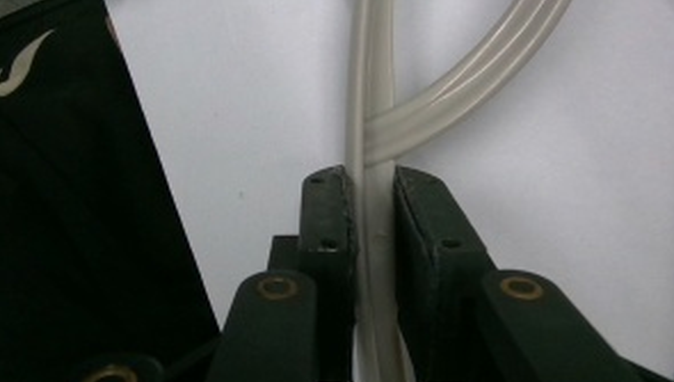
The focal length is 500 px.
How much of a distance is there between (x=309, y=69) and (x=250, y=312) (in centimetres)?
7.0

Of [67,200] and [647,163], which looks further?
[67,200]

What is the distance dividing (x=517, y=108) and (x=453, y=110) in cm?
3.2

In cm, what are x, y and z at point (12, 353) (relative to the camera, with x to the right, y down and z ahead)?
(-10.1, 5.1, 15.4)

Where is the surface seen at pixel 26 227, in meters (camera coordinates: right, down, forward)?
(-0.111, 0.013, 0.174)

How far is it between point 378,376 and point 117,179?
0.467 feet

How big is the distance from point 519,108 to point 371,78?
1.64 inches

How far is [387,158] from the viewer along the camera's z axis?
0.09 m

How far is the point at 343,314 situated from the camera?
0.247 ft

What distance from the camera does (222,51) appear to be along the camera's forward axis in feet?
0.40

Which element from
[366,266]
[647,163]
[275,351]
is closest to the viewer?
[275,351]

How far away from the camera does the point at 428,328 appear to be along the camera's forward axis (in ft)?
0.25

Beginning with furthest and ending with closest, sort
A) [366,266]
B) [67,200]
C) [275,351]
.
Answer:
[67,200]
[366,266]
[275,351]

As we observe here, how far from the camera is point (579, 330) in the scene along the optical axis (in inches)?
2.45

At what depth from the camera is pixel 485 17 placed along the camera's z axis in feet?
0.39

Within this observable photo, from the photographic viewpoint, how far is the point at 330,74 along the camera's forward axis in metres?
0.12

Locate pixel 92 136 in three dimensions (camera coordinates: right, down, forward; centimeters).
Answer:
(-9.7, -2.2, 19.5)

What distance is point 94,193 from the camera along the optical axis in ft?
0.62

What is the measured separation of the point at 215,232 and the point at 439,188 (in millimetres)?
55

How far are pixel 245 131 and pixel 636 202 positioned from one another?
90mm

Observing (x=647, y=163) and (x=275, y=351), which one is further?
(x=647, y=163)

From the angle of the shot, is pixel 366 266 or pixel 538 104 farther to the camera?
pixel 538 104

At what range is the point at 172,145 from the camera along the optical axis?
0.12 m
